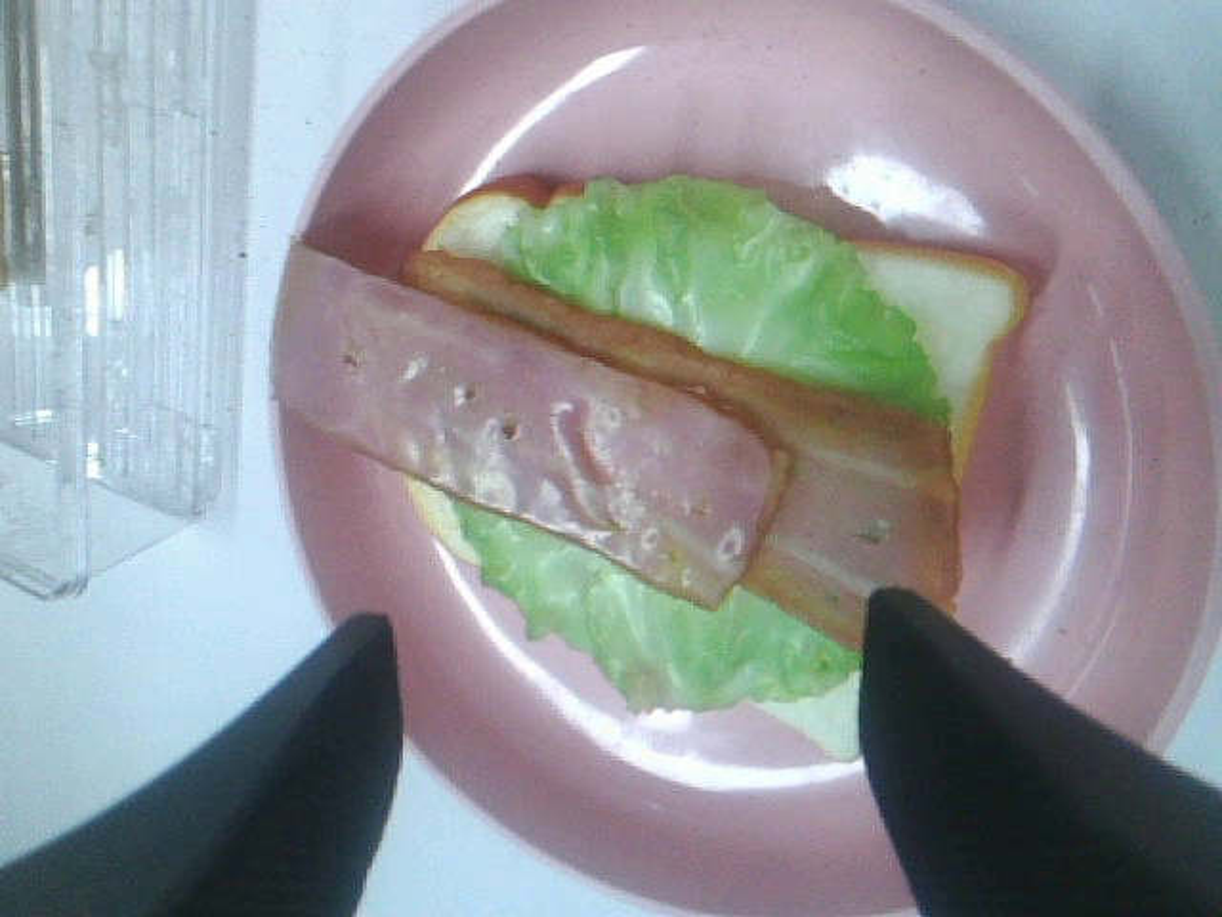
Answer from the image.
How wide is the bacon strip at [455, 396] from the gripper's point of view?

4.0 centimeters.

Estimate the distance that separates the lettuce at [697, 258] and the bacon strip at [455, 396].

6.3 centimeters.

